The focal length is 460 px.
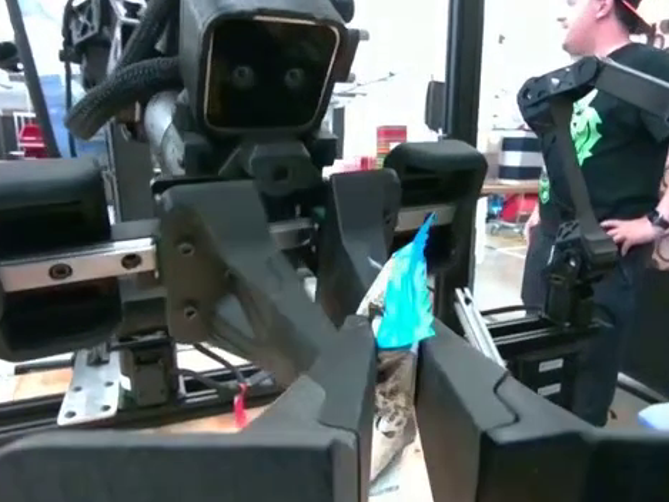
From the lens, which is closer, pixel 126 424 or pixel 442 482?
pixel 442 482

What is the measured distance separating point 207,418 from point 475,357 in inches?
18.10

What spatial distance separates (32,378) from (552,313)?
0.72m

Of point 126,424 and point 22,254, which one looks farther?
point 126,424

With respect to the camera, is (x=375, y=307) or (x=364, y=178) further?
(x=364, y=178)

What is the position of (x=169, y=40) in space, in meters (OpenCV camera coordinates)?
(-0.070, -0.089, 0.197)

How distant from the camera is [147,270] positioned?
15.2cm

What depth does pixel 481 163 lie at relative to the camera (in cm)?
19.2

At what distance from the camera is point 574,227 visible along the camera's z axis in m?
0.67

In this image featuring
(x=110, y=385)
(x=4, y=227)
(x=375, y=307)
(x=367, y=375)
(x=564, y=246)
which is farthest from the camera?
(x=564, y=246)

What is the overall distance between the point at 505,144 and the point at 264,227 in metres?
2.17

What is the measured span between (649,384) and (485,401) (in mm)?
2601

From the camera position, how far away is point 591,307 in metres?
0.69

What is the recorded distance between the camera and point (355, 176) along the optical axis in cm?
16.0

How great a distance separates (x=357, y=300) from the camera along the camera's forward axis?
0.474ft

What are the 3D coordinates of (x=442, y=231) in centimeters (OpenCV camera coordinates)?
(5.1, -0.9, 21.6)

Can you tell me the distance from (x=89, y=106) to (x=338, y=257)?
134mm

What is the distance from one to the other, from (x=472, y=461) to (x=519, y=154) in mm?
2233

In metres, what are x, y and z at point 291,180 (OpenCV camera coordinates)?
(-0.015, -0.026, 0.169)

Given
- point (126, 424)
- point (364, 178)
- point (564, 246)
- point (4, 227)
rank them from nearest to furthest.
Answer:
point (4, 227)
point (364, 178)
point (126, 424)
point (564, 246)

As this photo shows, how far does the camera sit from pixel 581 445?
0.130ft

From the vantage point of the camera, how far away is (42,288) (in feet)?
0.49

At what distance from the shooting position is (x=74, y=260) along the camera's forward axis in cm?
14.0
